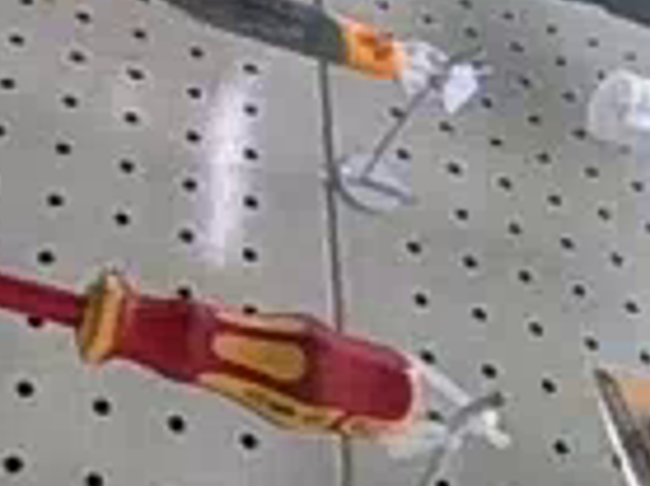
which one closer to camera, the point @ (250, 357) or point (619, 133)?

the point @ (250, 357)

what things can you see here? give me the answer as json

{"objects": ["red and yellow screwdriver", "dark object with an orange end", "metal hooks", "pegboard", "clear plastic piece"]}

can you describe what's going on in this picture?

it's a tilted, blurry view of a grey pegboard with tools hanging on metal hooks. a red and yellow screwdriver hangs in the lower part, and something dark with an orange end hangs near the top. there's nobody in view.

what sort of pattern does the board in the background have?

it's covered in evenly spaced rows of small dark round holes.

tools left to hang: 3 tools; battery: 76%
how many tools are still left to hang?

3 tools

